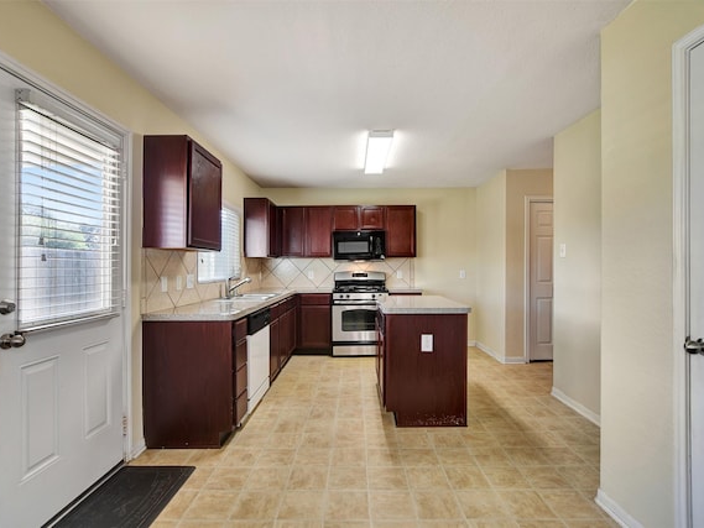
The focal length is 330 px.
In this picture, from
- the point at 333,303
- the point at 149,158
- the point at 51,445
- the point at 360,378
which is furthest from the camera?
the point at 333,303

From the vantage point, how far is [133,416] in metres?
2.19

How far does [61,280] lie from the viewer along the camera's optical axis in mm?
1683

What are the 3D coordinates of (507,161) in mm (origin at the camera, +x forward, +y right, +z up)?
(3813, 1805, 1186)

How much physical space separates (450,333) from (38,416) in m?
2.44

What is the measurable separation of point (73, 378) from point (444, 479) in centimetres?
209

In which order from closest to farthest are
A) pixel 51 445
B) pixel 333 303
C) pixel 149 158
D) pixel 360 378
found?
pixel 51 445, pixel 149 158, pixel 360 378, pixel 333 303

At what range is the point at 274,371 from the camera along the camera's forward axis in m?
3.56

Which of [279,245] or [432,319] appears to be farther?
[279,245]

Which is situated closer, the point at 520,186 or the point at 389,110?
the point at 389,110

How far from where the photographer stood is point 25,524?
1481 millimetres

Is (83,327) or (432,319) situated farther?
(432,319)

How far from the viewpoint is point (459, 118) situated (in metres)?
2.70

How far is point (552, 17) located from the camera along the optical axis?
160 cm

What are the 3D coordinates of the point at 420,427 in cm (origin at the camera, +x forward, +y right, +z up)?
(257, 53, -127)

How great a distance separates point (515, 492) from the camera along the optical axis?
5.92 ft

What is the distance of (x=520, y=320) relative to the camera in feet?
13.8

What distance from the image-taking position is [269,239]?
178 inches

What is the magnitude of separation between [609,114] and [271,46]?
1781 mm

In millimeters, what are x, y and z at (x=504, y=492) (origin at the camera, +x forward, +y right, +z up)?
(1805, 834, -1249)

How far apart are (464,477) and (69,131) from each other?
2849 millimetres

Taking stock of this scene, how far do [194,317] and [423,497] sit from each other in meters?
1.79

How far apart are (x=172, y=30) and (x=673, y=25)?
2241 mm
